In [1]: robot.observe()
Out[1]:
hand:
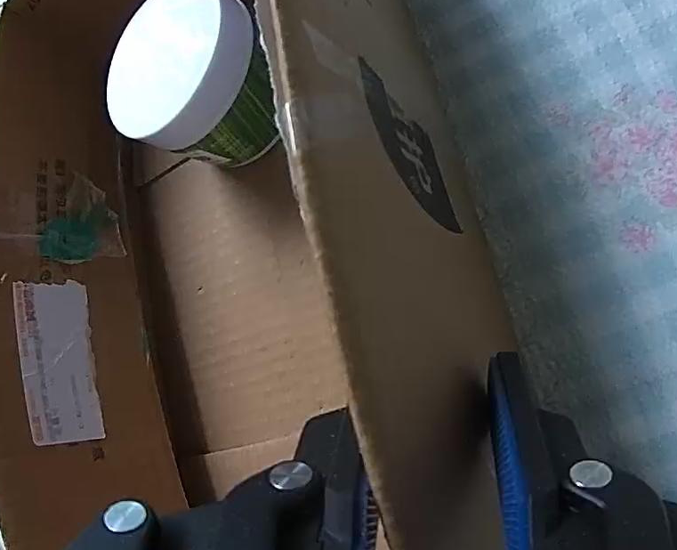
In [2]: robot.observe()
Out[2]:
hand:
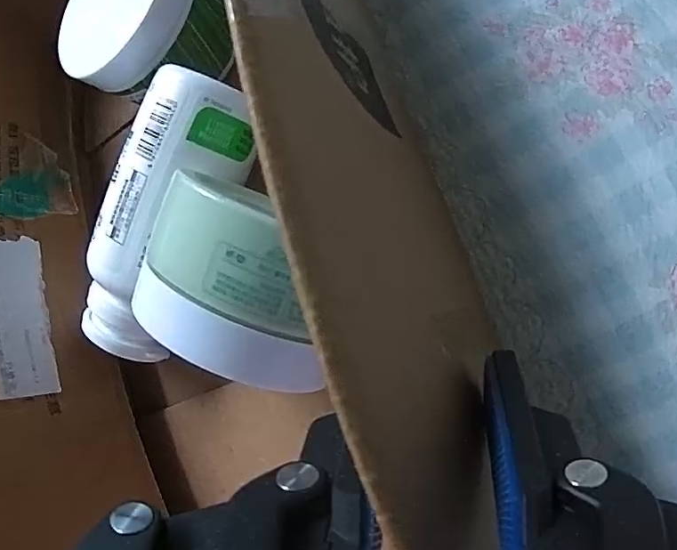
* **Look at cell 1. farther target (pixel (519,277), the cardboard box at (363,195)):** pixel (519,277)
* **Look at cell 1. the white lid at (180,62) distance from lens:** 184 millimetres
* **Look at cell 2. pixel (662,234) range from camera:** 149 millimetres
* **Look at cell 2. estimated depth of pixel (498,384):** 102 millimetres
